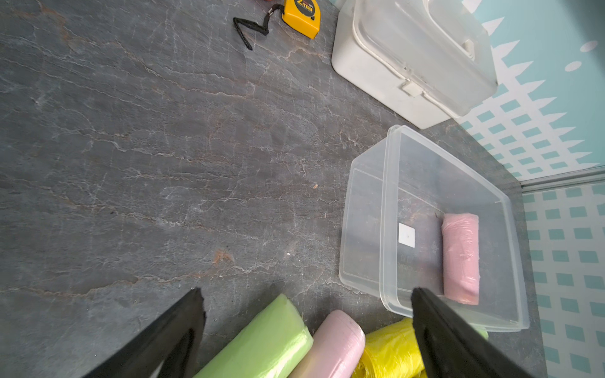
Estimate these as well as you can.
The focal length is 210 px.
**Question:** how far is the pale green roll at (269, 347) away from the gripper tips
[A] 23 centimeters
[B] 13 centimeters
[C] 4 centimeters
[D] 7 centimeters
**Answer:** [B]

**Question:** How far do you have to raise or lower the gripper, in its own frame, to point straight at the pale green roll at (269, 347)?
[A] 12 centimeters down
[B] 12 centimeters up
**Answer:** [A]

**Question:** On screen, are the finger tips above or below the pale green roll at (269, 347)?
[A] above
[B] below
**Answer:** [A]

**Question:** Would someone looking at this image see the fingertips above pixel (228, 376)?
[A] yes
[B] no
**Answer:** [A]

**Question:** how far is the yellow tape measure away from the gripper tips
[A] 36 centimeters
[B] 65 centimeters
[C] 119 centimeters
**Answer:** [A]

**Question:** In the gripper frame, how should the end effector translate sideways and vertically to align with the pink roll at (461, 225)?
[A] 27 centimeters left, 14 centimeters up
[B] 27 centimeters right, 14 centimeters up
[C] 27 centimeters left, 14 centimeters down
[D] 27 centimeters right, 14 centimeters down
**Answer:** [D]

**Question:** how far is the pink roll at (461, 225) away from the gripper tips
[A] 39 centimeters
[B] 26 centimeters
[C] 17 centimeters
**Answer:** [A]

